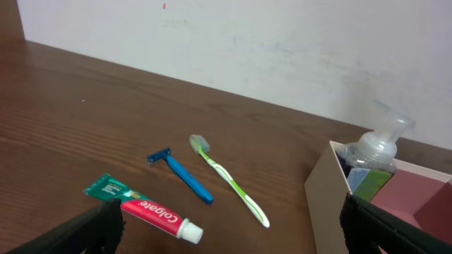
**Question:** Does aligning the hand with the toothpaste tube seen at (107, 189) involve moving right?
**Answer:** No.

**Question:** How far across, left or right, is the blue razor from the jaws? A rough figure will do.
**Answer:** Left by 96 mm.

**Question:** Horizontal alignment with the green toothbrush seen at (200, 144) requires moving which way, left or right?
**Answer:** Left.

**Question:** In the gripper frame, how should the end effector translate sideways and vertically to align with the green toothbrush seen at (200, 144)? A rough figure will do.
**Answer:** Left by 46 mm, then down by 122 mm.

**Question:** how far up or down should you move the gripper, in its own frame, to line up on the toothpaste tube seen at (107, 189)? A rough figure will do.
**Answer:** Down by 115 mm.

